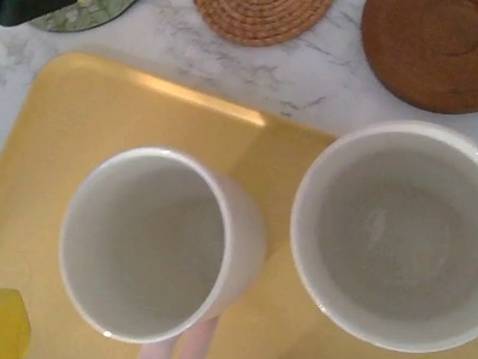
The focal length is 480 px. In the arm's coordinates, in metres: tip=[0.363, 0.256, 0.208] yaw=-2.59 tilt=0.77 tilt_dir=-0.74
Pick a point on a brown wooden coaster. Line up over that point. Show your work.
Brown wooden coaster: pixel (458, 24)
Going straight down, the gripper lands at: (323, 300)
Error right in the picture ≈ 0.074 m
Error up in the picture ≈ 0.154 m
Picture right, in the arm's axes = (cos(yaw), sin(yaw)) = (cos(-2.59), sin(-2.59)) = (-0.852, -0.524)
Picture up, in the arm's axes = (-sin(yaw), cos(yaw)) = (0.524, -0.852)
Move = error right × picture right + error up × picture up = 0.074 × (-0.852, -0.524) + 0.154 × (0.524, -0.852) = (0.018, -0.170) m
Goal = tip + move = (0.363, 0.256) + (0.018, -0.170) = (0.381, 0.086) m
Length of the move = √(0.018² + (-0.170)²) = 0.171 m
Lined up before the move (within 0.02 m)? 0.171 ≥ 0.02, so no
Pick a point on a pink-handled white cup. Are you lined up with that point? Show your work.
Pink-handled white cup: pixel (155, 243)
Going straight down, the gripper lands at: (323, 300)
Error right in the picture ≈ -0.101 m
Error up in the picture ≈ 0.026 m
Picture right, in the arm's axes = (cos(yaw), sin(yaw)) = (cos(-2.59), sin(-2.59)) = (-0.852, -0.524)
Picture up, in the arm's axes = (-sin(yaw), cos(yaw)) = (0.524, -0.852)
Move = error right × picture right + error up × picture up = -0.101 × (-0.852, -0.524) + 0.026 × (0.524, -0.852) = (0.100, 0.031) m
Goal = tip + move = (0.363, 0.256) + (0.100, 0.031) = (0.463, 0.287) m
Length of the move = √(0.100² + 0.031²) = 0.105 m
Lined up (within 0.02 m)? 0.105 ≥ 0.02, so no
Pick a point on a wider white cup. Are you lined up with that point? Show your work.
Wider white cup: pixel (409, 231)
Going straight down, the gripper lands at: (323, 300)
Error right in the picture ≈ 0.036 m
Error up in the picture ≈ 0.033 m
Picture right, in the arm's axes = (cos(yaw), sin(yaw)) = (cos(-2.59), sin(-2.59)) = (-0.852, -0.524)
Picture up, in the arm's axes = (-sin(yaw), cos(yaw)) = (0.524, -0.852)
Move = error right × picture right + error up × picture up = 0.036 × (-0.852, -0.524) + 0.033 × (0.524, -0.852) = (-0.013, -0.047) m
Goal = tip + move = (0.363, 0.256) + (-0.013, -0.047) = (0.350, 0.209) m
Length of the move = √((-0.013)² + (-0.047)²) = 0.049 m
Lined up (within 0.02 m)? 0.049 ≥ 0.02, so no
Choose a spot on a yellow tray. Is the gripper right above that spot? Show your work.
Yellow tray: pixel (6, 153)
Going straight down, the gripper lands at: (323, 300)
Error right in the picture ≈ -0.242 m
Error up in the picture ≈ 0.094 m
Picture right, in the arm's axes = (cos(yaw), sin(yaw)) = (cos(-2.59), sin(-2.59)) = (-0.852, -0.524)
Picture up, in the arm's axes = (-sin(yaw), cos(yaw)) = (0.524, -0.852)
Move = error right × picture right + error up × picture up = -0.242 × (-0.852, -0.524) + 0.094 × (0.524, -0.852) = (0.255, 0.047) m
Goal = tip + move = (0.363, 0.256) + (0.255, 0.047) = (0.618, 0.303) m
Length of the move = √(0.255² + 0.047²) = 0.259 m
Lined up (within 0.02 m)? 0.259 ≥ 0.02, so no
